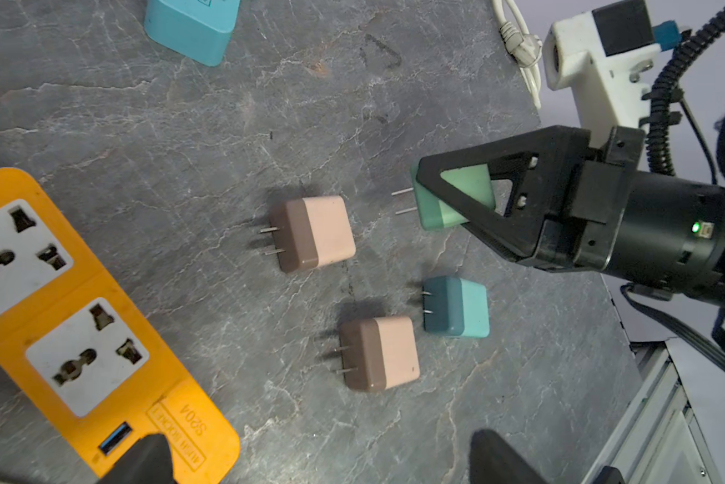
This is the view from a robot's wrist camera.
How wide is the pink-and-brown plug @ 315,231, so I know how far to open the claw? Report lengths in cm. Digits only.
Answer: 4.9
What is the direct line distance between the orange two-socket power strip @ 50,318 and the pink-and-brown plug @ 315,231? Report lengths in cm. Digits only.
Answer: 13.7
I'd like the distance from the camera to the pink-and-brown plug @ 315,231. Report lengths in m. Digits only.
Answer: 0.229
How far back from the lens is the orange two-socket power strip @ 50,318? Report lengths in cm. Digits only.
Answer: 15.4
